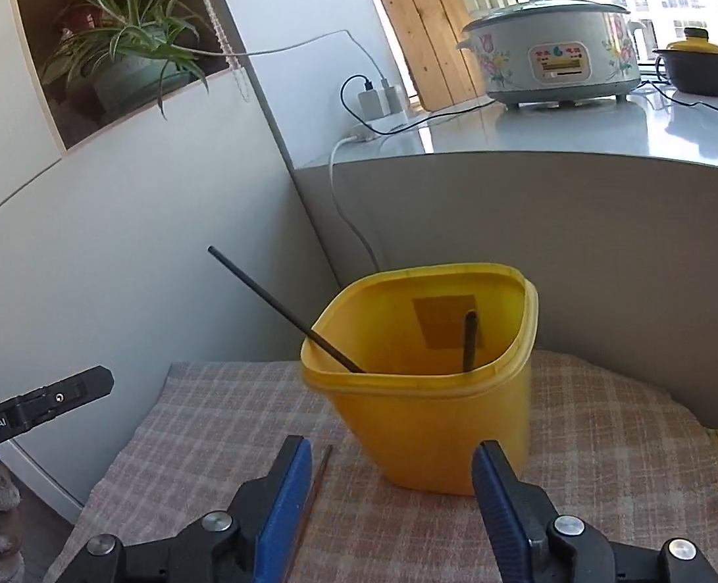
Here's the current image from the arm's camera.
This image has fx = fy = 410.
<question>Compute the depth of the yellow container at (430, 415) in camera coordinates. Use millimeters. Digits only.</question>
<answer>209</answer>
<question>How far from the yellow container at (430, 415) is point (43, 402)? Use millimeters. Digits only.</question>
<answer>226</answer>
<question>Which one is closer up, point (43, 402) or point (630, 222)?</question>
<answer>point (43, 402)</answer>
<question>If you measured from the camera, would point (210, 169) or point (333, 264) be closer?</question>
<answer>point (210, 169)</answer>
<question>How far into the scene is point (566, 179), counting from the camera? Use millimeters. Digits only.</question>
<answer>304</answer>
